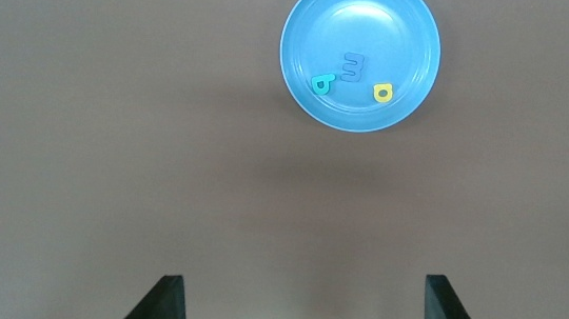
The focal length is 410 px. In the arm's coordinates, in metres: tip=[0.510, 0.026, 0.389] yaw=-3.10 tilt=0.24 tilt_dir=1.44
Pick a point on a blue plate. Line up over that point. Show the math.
Blue plate: at (360, 10)
Where the gripper would land: (335, 82)
Gap right in the picture ≈ 0.033 m
Gap up in the picture ≈ 0.091 m
Picture right, in the arm's axes = (cos(yaw), sin(yaw)) = (cos(-3.10), sin(-3.10)) = (-0.999, -0.042)
Picture up, in the arm's axes = (-sin(yaw), cos(yaw)) = (0.042, -0.999)
Move = gap right × picture right + gap up × picture up = 0.033 × (-0.999, -0.042) + 0.091 × (0.042, -0.999) = (-0.029, -0.092) m
Target = tip + move = (0.510, 0.026) + (-0.029, -0.092) = (0.481, -0.066) m
Distance to move = √((-0.029)² + (-0.092)²) = 0.096 m
Lined up to begin with (within 0.02 m)? 0.096 ≥ 0.02, so no
